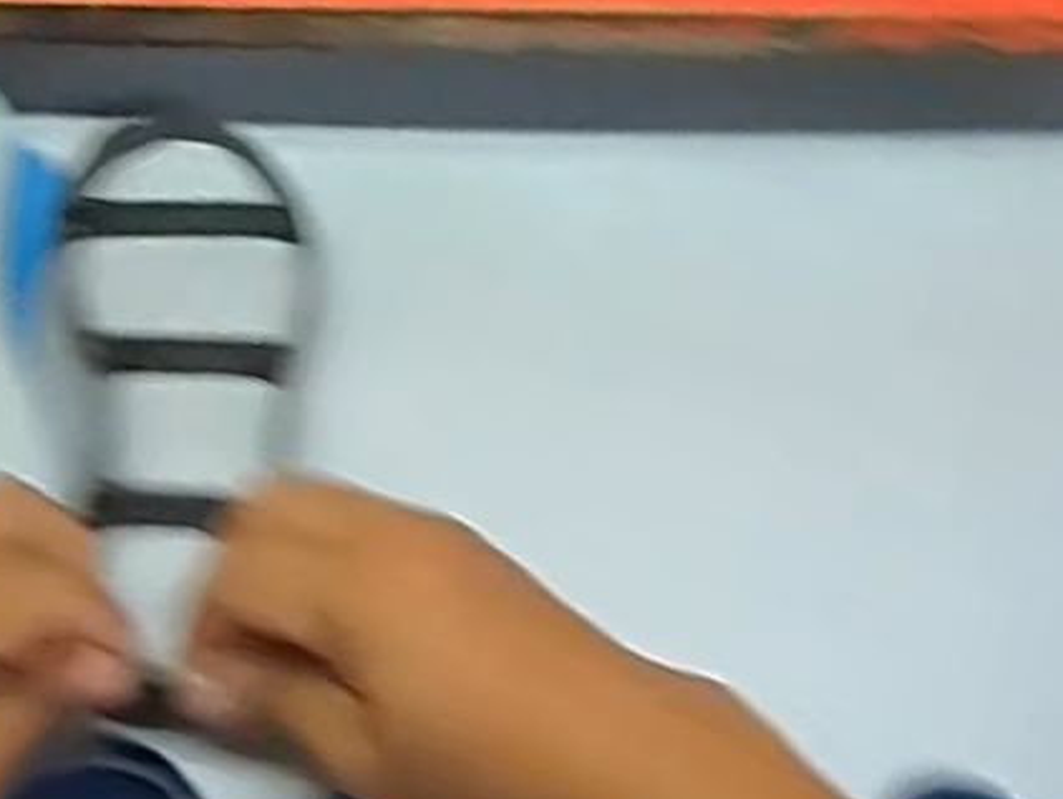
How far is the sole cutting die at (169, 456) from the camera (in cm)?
49.0
